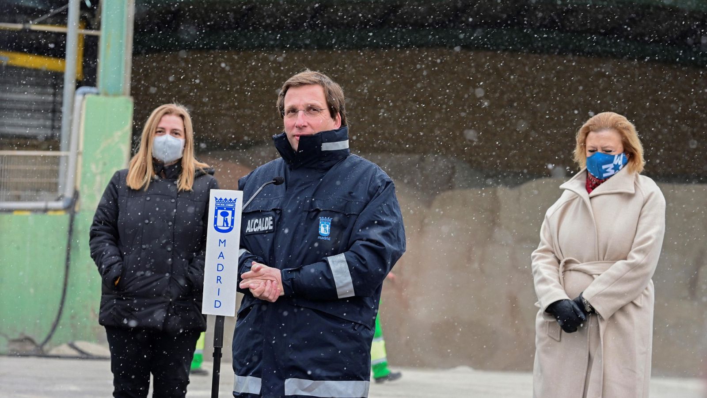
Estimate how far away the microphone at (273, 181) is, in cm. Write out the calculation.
Opposite edges: (241, 207), (283, 177)
Actual size parallel to the image plane ≈ 18.1 cm
Size in the image = √((283 − 241)² + (207 − 177)²) = 52 px
Focal length ≈ 1610 px
Depth = focal length × actual size ÷ size in the image = 1610 × 18.1 ÷ 52 = 560.4 cm
